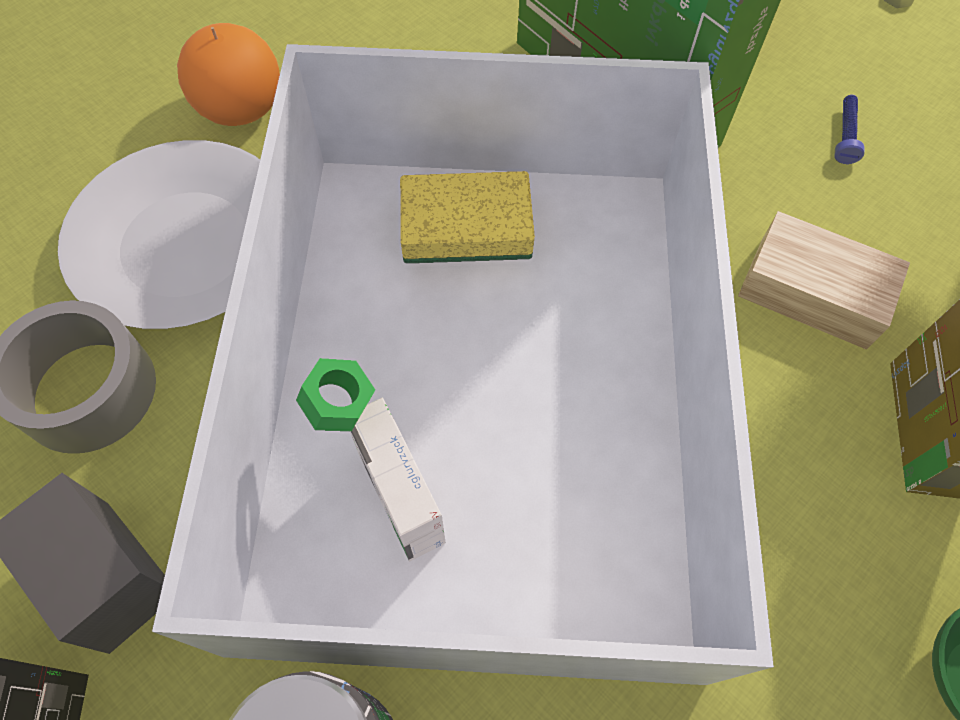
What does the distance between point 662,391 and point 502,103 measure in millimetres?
246

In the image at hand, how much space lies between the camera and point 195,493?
1.341 ft

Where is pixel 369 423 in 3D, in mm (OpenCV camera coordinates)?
(-68, 39, 477)

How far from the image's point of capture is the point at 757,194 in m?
0.649

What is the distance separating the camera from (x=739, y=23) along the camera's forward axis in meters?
0.524

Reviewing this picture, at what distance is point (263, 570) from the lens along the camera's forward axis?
506 millimetres

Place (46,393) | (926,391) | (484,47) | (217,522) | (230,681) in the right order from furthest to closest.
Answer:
(484,47)
(46,393)
(926,391)
(230,681)
(217,522)

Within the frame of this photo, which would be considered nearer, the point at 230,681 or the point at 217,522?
the point at 217,522

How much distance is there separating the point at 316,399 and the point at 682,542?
0.257 m

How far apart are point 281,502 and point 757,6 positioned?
0.463 metres

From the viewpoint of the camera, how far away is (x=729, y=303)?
463mm

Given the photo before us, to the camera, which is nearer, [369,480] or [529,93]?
[369,480]

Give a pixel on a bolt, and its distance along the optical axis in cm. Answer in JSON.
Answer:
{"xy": [849, 141], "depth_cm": 64.7}

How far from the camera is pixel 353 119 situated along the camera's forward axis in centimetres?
61.0

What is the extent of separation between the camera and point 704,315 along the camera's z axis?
500 mm

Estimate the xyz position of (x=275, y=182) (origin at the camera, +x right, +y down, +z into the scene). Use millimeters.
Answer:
(-137, -119, 520)

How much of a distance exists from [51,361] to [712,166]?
48.8cm

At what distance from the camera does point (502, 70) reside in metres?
0.558
